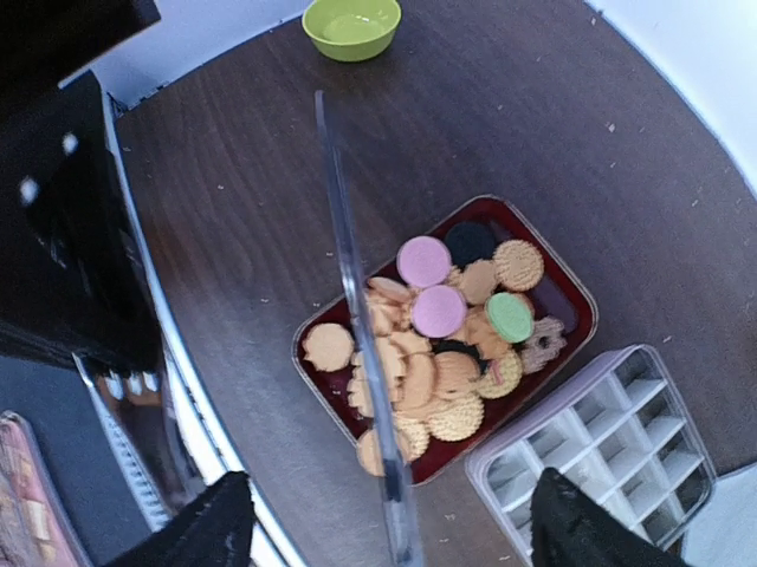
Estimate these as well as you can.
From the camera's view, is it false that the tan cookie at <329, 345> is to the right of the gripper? yes
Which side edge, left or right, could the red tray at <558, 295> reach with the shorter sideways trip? right
